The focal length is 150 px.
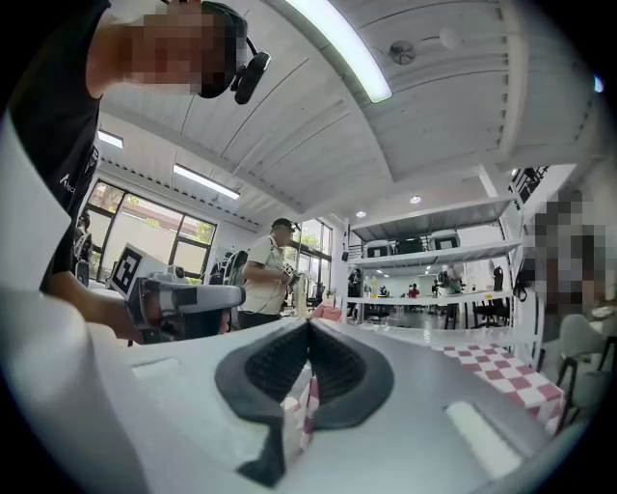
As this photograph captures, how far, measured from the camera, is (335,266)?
7.39 metres

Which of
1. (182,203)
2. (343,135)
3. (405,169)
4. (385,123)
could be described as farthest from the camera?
(182,203)

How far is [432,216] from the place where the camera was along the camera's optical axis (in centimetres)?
132.8

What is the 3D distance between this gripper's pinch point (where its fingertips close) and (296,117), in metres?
2.19

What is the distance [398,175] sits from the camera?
2142 mm

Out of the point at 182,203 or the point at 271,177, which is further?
the point at 182,203

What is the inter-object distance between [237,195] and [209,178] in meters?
0.61

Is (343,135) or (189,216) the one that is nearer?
(343,135)

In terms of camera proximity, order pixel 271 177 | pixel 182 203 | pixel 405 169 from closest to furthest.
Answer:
1. pixel 405 169
2. pixel 271 177
3. pixel 182 203

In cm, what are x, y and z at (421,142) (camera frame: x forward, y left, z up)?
(150.4, -160.6, 146.7)

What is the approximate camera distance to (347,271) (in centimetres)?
170.4

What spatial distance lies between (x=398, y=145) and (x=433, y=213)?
3.844 ft

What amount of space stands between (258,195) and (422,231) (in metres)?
3.28

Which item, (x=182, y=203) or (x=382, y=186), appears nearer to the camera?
(x=382, y=186)

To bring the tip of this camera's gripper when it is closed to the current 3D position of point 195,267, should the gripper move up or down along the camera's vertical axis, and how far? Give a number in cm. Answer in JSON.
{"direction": "down", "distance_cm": 61.8}

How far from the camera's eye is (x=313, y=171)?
7.934 feet

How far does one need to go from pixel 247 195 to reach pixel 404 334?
3.85 metres

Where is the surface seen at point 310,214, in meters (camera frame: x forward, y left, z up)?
(3.385, -0.040, 0.717)

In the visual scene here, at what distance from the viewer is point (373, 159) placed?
2.01 meters

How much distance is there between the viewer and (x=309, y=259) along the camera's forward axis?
693.2cm

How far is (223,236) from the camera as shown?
406.0 cm

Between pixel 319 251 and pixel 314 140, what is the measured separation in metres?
5.58

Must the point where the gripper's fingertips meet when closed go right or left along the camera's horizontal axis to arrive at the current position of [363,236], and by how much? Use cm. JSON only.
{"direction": "right", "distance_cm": 83.1}

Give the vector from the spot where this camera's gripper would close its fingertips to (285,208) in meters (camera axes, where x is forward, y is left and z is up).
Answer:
(3.613, 0.605, 1.001)

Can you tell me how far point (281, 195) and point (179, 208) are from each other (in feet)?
10.06

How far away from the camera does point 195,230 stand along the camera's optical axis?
3.66 metres

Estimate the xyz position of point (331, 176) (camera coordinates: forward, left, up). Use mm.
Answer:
(2495, -401, 1260)
